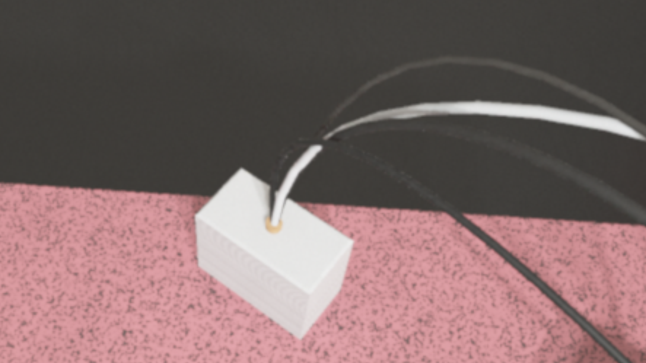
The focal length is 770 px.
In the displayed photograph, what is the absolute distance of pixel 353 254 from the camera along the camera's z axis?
0.645 m

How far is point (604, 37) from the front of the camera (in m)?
1.722

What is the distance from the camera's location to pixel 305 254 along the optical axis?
0.545 m

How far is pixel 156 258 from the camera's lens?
62.1 cm

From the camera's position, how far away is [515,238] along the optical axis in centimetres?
67.1

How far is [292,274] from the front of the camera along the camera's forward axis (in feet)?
1.755

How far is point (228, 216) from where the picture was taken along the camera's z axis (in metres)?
0.556

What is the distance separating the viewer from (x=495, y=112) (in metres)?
0.380
